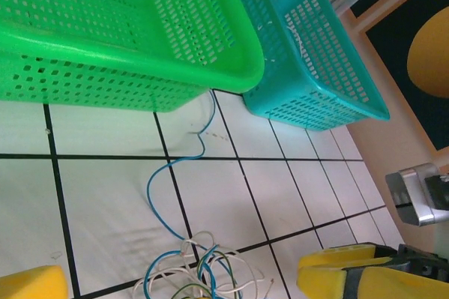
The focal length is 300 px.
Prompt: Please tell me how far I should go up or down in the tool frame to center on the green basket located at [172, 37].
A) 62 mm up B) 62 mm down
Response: A

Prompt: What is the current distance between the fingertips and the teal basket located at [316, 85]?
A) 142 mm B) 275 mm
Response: B

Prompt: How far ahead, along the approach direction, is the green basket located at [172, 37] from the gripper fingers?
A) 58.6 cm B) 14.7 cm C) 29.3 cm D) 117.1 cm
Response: C

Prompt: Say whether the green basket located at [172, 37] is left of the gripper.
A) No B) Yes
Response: B

